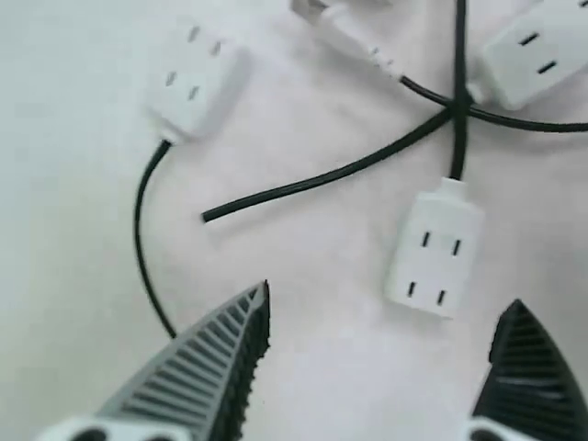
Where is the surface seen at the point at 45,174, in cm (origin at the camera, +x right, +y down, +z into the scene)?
(-13.2, -2.5, 22.1)

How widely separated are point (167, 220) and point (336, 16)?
122mm

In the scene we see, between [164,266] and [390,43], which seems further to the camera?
[164,266]

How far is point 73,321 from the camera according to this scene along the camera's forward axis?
0.736 ft

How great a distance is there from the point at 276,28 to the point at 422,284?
0.436 feet

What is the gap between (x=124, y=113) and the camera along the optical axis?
0.688ft

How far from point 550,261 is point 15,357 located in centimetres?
27.8

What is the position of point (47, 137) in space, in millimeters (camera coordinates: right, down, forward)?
(-130, -45, 220)

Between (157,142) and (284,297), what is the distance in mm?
99

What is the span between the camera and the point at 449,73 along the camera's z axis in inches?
7.00

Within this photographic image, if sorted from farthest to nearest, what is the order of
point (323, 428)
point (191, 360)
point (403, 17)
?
1. point (323, 428)
2. point (403, 17)
3. point (191, 360)

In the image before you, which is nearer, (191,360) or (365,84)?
(191,360)

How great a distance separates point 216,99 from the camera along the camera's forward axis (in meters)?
0.195

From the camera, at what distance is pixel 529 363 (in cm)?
9.2

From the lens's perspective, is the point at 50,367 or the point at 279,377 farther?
the point at 50,367

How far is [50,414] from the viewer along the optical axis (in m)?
0.231

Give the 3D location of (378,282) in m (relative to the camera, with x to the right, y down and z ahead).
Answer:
(0.039, 0.028, 0.191)

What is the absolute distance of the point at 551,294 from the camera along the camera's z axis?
0.578ft

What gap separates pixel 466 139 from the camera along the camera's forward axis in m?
0.175

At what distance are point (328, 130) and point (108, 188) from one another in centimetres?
11.6

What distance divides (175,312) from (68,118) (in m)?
0.115

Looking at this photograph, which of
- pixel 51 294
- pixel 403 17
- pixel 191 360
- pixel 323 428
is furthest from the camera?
pixel 51 294

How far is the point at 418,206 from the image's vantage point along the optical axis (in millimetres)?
184
